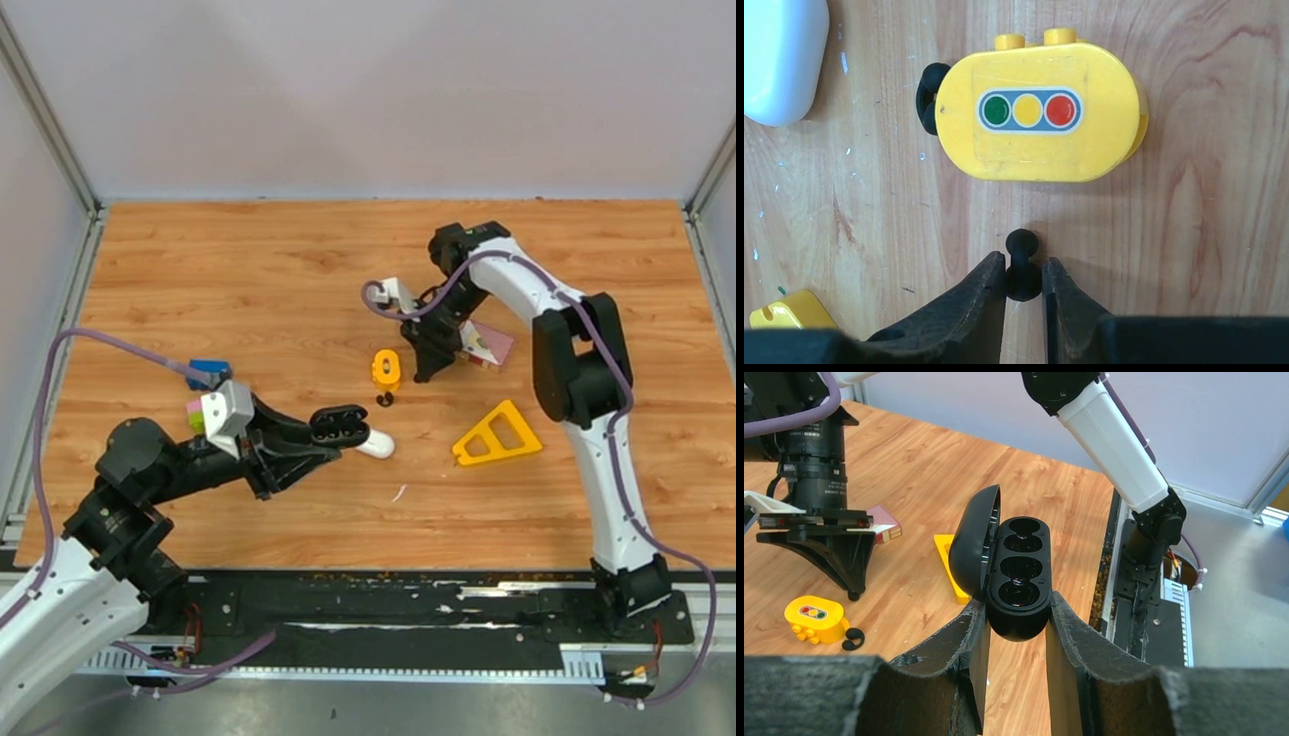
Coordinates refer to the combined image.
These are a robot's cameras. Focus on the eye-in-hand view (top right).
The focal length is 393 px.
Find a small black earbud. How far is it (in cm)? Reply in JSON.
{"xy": [1023, 274], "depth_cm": 14.7}
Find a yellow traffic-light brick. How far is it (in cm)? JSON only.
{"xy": [1044, 114], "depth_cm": 11.1}
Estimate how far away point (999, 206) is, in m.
0.159
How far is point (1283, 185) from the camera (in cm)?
12.3
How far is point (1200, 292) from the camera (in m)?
0.140
